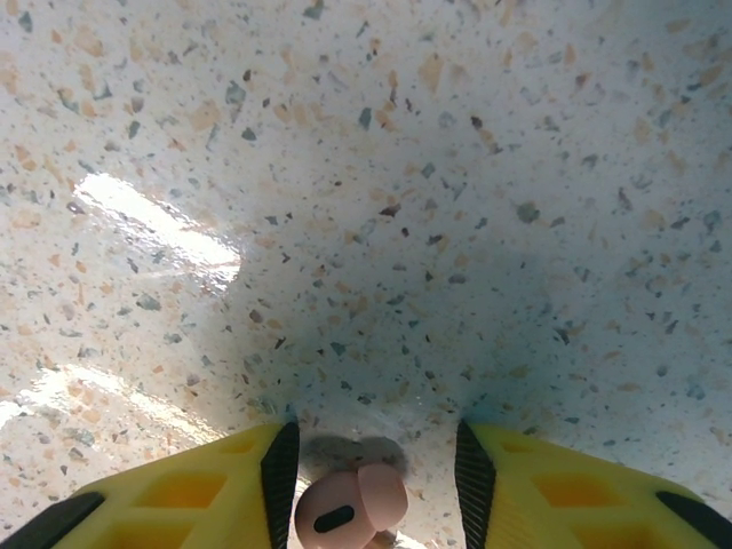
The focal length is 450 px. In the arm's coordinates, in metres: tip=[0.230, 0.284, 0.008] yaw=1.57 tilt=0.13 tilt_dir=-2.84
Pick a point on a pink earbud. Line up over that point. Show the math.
Pink earbud: at (341, 511)
Spot straight below the gripper: (374, 445)
Offset right in the picture ≈ -0.006 m
Offset up in the picture ≈ -0.006 m
Picture right, in the arm's axes = (cos(yaw), sin(yaw)) = (cos(1.57), sin(1.57)) = (0.001, 1.000)
Picture up, in the arm's axes = (-sin(yaw), cos(yaw)) = (-1.000, 0.001)
Move = offset right · picture right + offset up · picture up = -0.006 · (0.001, 1.000) + (-0.006) · (-1.000, 0.001) = (0.006, -0.006) m
Goal = tip + move = (0.230, 0.284) + (0.006, -0.006) = (0.236, 0.278) m
Distance to move = √(0.006² + (-0.006)²) = 0.008 m
Lined up already (within 0.02 m)? 0.008 < 0.02, so yes
